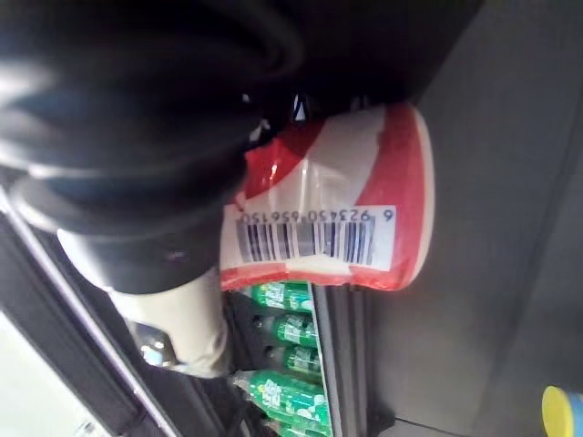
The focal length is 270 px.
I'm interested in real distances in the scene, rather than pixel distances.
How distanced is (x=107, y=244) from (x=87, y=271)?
2.0 cm

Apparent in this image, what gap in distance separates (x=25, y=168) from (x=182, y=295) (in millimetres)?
63

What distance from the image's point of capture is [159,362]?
12.8cm

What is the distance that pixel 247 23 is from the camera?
0.254 ft

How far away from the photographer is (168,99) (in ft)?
0.21

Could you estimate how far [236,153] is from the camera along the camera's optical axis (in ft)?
0.29

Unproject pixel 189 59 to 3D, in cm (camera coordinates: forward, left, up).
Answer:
(6.4, 2.2, 3.9)

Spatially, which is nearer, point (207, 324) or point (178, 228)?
point (178, 228)

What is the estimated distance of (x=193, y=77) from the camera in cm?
6.7

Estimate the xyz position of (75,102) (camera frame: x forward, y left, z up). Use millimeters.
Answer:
(54, 41, 25)

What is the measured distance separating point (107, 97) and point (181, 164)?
0.02 m

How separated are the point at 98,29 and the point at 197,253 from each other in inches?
2.66

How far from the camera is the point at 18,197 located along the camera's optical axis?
7.0 cm

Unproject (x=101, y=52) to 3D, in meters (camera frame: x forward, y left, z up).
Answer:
(0.051, 0.034, 0.033)

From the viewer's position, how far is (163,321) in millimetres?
114

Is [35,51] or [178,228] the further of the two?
[178,228]

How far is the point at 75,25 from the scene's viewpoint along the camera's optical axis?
0.153ft

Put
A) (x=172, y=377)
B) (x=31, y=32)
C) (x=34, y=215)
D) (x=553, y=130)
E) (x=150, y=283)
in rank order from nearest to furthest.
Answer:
(x=31, y=32) < (x=34, y=215) < (x=150, y=283) < (x=553, y=130) < (x=172, y=377)

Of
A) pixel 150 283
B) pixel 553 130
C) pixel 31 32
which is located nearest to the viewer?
pixel 31 32

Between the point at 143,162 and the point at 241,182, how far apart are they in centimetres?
3.4

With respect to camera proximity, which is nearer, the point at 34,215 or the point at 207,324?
the point at 34,215

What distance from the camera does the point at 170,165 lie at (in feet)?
0.23
